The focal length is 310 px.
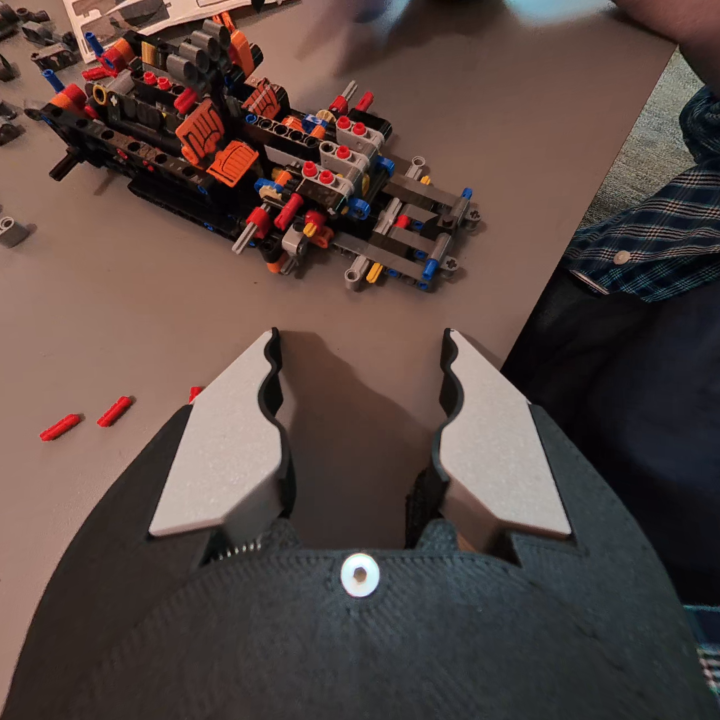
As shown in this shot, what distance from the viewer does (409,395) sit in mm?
145

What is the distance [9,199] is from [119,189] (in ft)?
0.20

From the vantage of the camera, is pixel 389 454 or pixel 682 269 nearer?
pixel 389 454

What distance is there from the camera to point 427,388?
0.478 feet

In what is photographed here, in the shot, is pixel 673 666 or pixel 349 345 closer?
pixel 673 666

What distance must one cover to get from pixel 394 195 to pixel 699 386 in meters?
0.15

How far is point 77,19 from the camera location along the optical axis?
206 mm

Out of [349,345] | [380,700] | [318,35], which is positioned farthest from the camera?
[318,35]

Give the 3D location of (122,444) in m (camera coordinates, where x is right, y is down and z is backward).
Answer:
(-0.108, 0.039, -0.140)

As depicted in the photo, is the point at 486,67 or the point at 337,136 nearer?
the point at 337,136

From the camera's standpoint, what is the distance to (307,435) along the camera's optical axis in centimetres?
14.1

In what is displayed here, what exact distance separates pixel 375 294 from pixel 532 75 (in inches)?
7.14

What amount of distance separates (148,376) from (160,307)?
3.6 cm

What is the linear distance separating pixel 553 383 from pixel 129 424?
21.6cm

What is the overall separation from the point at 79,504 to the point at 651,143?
1.76 m

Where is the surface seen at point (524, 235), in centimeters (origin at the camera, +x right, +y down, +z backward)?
(8.9, -6.7, -16.6)

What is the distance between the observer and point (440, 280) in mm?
160

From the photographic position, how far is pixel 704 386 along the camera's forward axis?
111mm

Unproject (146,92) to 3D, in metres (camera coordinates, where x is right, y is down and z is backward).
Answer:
(-0.107, -0.133, -0.156)

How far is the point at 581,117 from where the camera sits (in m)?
0.19

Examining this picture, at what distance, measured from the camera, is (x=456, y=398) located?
0.10 metres

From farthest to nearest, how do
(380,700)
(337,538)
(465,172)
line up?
(465,172) > (337,538) > (380,700)

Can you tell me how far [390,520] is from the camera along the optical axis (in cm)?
13.1
